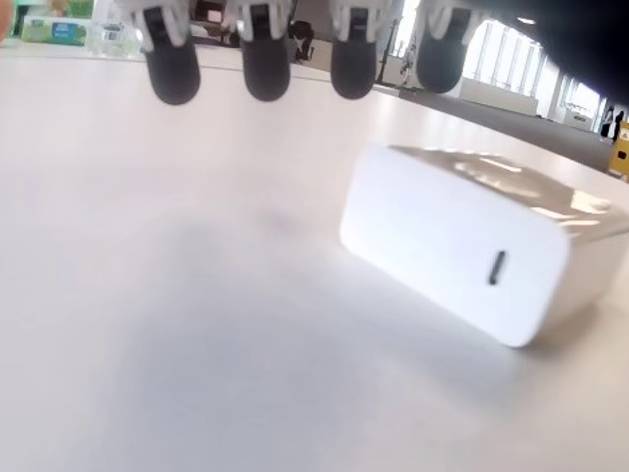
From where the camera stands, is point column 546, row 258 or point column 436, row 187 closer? point column 546, row 258
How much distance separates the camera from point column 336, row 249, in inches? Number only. 5.9
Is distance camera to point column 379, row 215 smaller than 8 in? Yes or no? Yes
